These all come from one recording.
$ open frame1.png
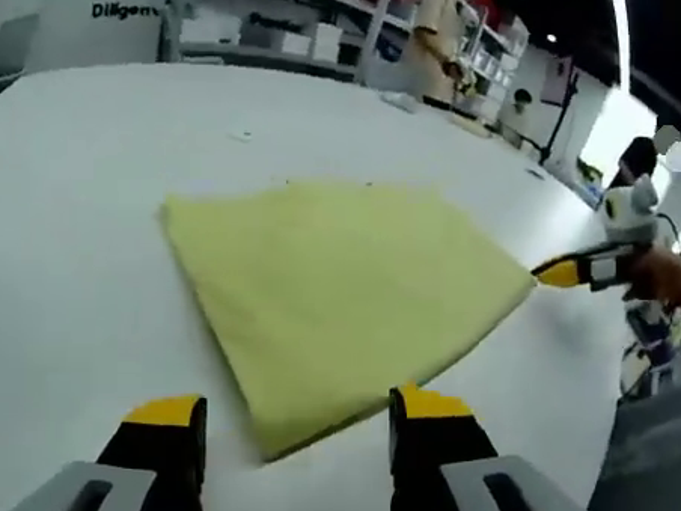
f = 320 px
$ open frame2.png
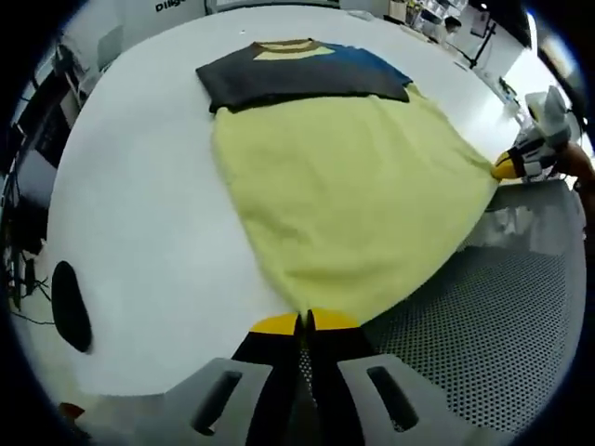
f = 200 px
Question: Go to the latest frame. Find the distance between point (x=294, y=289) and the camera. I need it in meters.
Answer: Roughly 0.131 m.

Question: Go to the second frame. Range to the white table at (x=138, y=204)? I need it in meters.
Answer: Roughly 0.137 m.

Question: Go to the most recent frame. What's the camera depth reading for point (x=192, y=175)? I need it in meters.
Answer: Roughly 0.153 m.

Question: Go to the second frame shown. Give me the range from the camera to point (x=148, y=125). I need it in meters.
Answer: Roughly 0.169 m.

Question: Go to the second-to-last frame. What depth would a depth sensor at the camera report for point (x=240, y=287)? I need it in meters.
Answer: Roughly 0.201 m.

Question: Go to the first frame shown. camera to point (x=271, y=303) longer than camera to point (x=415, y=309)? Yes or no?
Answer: No.

